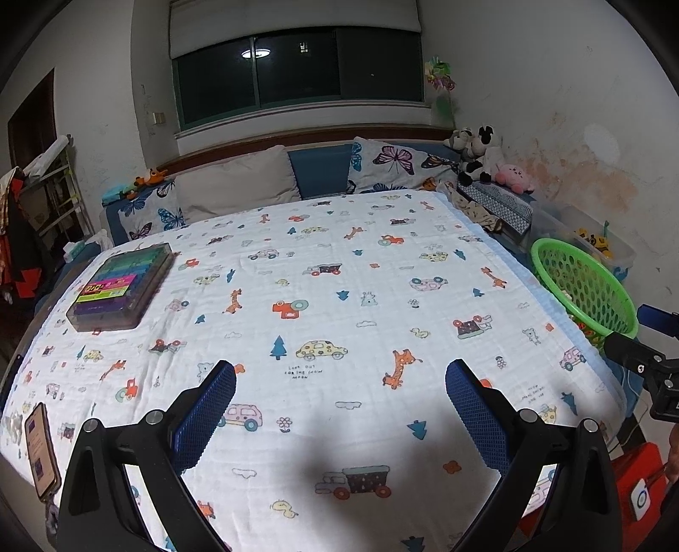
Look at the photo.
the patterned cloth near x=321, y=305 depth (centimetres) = 32.2
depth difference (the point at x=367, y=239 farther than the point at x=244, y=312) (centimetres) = 12.9
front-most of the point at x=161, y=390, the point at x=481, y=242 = point at x=161, y=390
